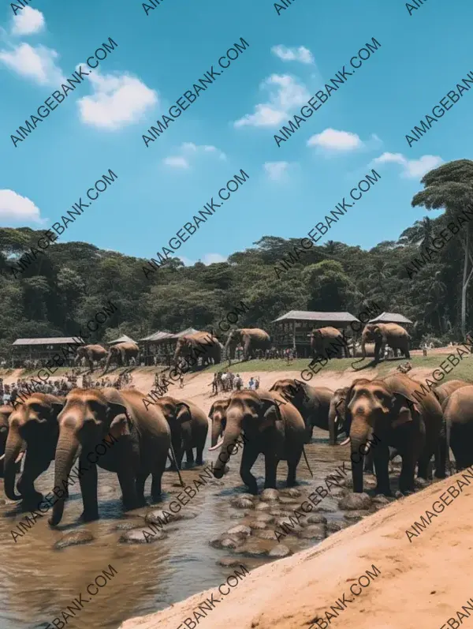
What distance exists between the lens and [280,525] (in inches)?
435

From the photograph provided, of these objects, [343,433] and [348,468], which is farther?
[343,433]

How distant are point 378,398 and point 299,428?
3.47 meters

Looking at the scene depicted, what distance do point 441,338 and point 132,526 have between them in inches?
1986

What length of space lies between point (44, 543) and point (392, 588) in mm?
7464

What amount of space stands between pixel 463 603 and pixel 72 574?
641 cm

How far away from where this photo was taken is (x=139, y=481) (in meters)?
12.9

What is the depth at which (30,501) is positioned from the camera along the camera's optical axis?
1291 centimetres

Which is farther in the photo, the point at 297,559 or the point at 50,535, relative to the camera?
the point at 50,535

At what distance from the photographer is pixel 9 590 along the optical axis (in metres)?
8.39

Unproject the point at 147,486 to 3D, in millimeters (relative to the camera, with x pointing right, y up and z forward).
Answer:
(-2546, -4934, 16094)

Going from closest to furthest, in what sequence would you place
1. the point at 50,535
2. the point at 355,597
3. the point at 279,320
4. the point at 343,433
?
1. the point at 355,597
2. the point at 50,535
3. the point at 343,433
4. the point at 279,320

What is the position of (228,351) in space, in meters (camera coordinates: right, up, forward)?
(-0.81, -3.64, 55.09)

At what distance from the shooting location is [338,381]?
37719mm

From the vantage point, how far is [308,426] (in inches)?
893

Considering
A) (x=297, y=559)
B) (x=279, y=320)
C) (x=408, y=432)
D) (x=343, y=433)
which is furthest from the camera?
(x=279, y=320)

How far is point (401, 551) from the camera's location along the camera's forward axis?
596 cm

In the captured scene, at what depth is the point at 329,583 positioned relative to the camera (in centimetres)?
551

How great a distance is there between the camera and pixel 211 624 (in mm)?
5656

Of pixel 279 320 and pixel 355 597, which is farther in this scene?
pixel 279 320

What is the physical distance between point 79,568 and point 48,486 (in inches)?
315

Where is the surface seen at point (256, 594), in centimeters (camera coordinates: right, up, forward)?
(22, -311, 623)

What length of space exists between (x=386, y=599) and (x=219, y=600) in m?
2.47
